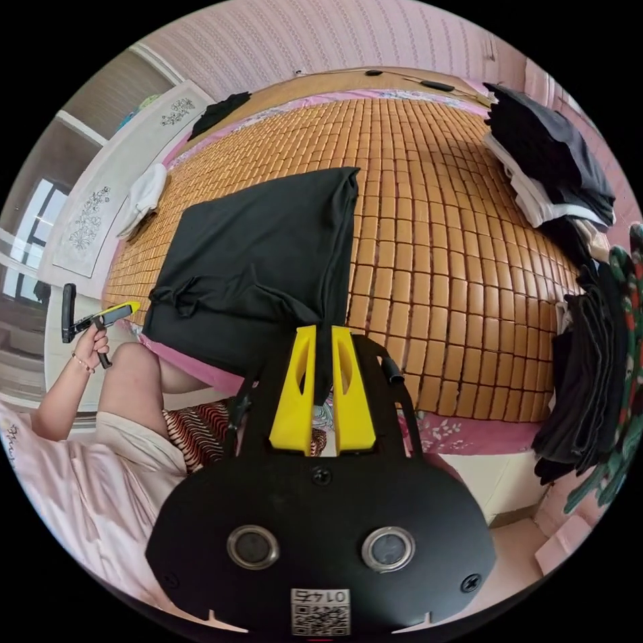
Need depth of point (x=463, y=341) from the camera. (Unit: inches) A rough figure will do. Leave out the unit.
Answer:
6
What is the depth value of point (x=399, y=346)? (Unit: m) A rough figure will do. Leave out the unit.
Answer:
0.18
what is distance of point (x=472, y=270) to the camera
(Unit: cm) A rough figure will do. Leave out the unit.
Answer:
17
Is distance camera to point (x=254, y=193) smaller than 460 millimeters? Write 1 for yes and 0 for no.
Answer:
1
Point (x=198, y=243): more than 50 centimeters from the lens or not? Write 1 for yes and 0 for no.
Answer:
0
